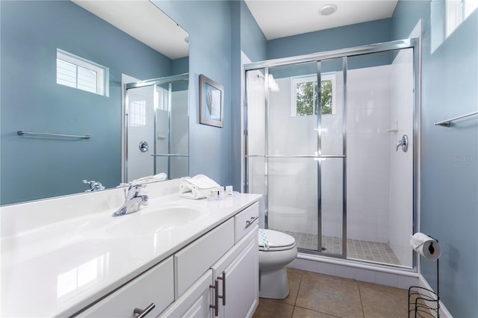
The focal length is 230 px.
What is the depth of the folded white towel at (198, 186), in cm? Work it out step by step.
Edges: (180, 192), (220, 185)
True size: about 26.2 cm
Size in pixels = sqrt((220 - 180)^2 + (192 - 185)^2) = 41 px
Depth = focal length * true size / size in pixels = 230 * 26.2 / 41 = 147.0 cm
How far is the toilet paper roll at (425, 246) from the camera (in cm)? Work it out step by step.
Edges: (410, 238), (441, 254)
True size: about 21.4 cm
Size in pixels = sqrt((441 - 410)^2 + (254 - 238)^2) = 35 px
Depth = focal length * true size / size in pixels = 230 * 21.4 / 35 = 140.6 cm
